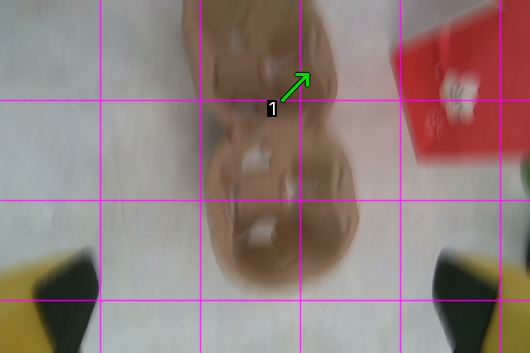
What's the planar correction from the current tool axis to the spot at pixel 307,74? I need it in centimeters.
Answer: Right 3.1 cm and up 1.0 cm.
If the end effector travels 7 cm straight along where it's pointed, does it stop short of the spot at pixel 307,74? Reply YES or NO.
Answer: YES.
